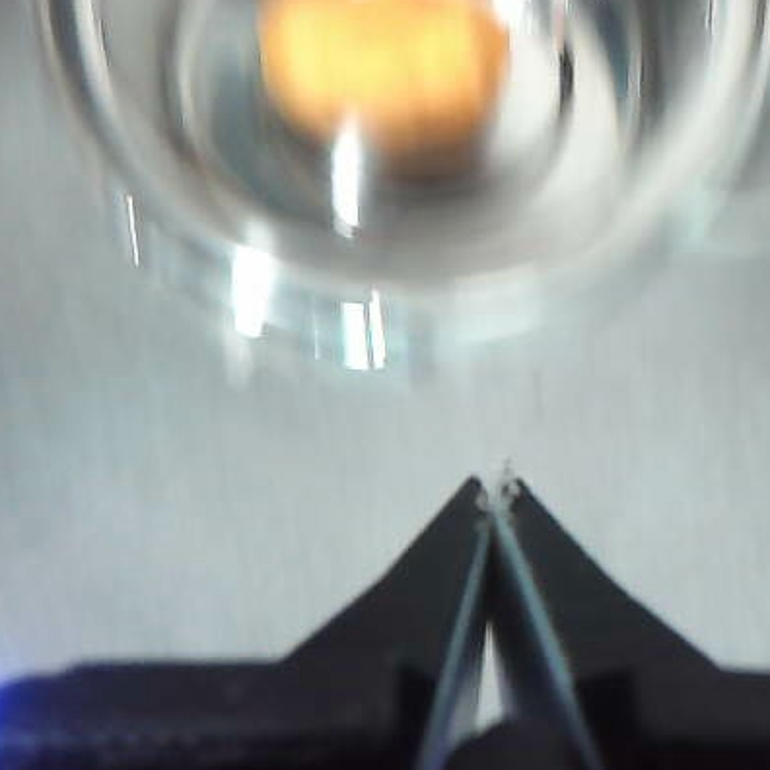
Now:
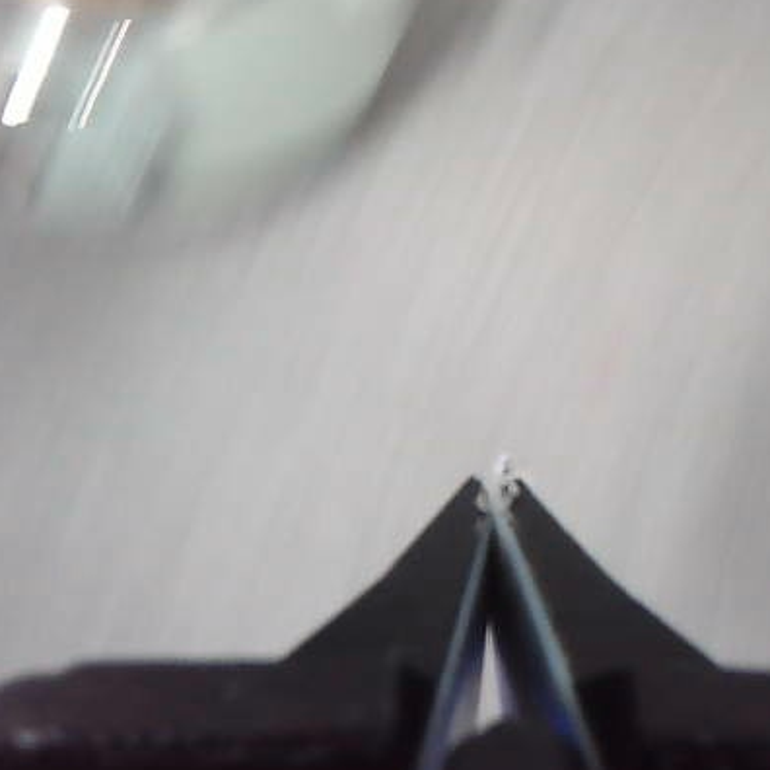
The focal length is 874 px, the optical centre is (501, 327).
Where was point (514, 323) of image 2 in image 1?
[752, 519]
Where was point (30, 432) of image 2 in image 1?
[251, 556]
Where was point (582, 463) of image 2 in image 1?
out of view
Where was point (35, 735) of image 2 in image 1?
on the gripper
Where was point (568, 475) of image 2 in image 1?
out of view
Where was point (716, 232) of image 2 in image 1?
out of view
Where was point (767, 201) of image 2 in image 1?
out of view
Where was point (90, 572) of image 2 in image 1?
hidden
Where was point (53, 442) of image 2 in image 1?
[273, 571]
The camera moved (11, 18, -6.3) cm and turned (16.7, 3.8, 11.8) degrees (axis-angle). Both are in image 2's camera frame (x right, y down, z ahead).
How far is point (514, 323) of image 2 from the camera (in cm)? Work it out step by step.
In image 1: (752, 519)
Lens distortion: small
Corrected for the turn = (752, 519) rotated by (-16.7, -3.8, -11.8) degrees = (778, 747)
Shift in y = 747 - 323 = 424 px
Pixels from centre = 747 - 327 = 420 px
Depth = (focal length · move down - pixels from centre · move ahead) / shift = (874 · 18 - 420 · (-6.3)) / 424 = (15732 - (-2646)) / 424 = 18378 / 424 = 43.3 cm
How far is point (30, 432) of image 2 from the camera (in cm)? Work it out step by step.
In image 1: (251, 556)
Lens distortion: small
Corrected for the turn = (251, 556) rotated by (-16.7, -3.8, -11.8) degrees = (236, 932)
Shift in y = 932 - 432 = 500 px
Pixels from centre = 932 - 327 = 605 px
Depth = (focal length · move down - pixels from centre · move ahead) / shift = (874 · 18 - 605 · (-6.3)) / 500 = (15732 - (-3811.5)) / 500 = 19543.5 / 500 = 39.1 cm
